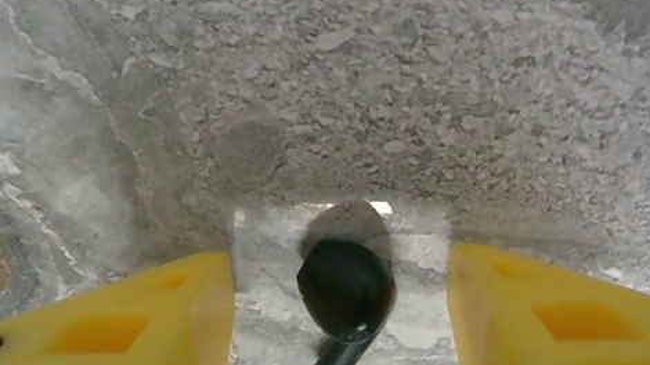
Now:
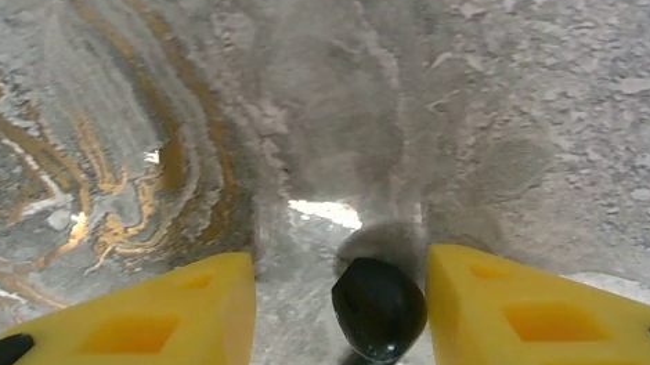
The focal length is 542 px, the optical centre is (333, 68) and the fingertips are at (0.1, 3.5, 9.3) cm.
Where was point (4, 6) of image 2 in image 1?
out of view
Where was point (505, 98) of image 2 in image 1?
[208, 87]
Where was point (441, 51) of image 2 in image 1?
[124, 58]
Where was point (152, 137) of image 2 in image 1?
out of view
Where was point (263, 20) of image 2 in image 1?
out of view
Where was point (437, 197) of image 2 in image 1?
[191, 198]
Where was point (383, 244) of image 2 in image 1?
[163, 255]
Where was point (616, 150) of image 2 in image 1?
[345, 109]
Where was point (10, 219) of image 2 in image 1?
out of view
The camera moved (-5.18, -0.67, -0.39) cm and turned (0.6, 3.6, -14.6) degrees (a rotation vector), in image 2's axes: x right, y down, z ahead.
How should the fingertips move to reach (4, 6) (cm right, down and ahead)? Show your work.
In image 1: out of view, so can't triangulate
Depth ≈ 8.1 cm
Right of the camera = (x − centre x) × depth ÷ focal length = (4 − 333) × 8.1 ÷ 542 = -4.9 cm
Down from the camera = (y − centre y) × depth ÷ focal length = (6 − 68) × 8.1 ÷ 542 = -0.9 cm
From the fingertips = (right, down, depth) − fingertips = (-4.9, -0.9, 8.1) − (0.1, 3.5, 9.3) = (-5.0, -4.4, -1.2) cm
Between the fingers? no
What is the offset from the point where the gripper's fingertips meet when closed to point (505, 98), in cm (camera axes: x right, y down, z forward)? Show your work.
In image 1: (208, 87)
Lens distortion: small
Corrected for the turn = (208, 87) rotated by (-0.6, -3.6, 14.6) degrees = (170, 56)
Shift in x = 170 − 505 = -335 px
Pixels from centre = 170 − 333 = -163 px
Depth = (focal length × move right − pixels from centre × move ahead) ÷ shift = (542 × (-5.18) − (-163) × (-0.39)) ÷ (-335) = (-2807.56 − 63.57) ÷ (-335) = -2871.13 ÷ (-335) = 8.6 cm
Right of the camera = (x − centre x) × depth ÷ focal length = (505 − 333) × 8.6 ÷ 542 = 2.7 cm
Down from the camera = (y − centre y) × depth ÷ focal length = (98 − 68) × 8.6 ÷ 542 = 0.5 cm
From the fingertips = (right, down, depth) − fingertips = (2.7, 0.5, 8.6) − (0.1, 3.5, 9.3) = (2.6, -3.0, -0.7) cm
Between the fingers? no
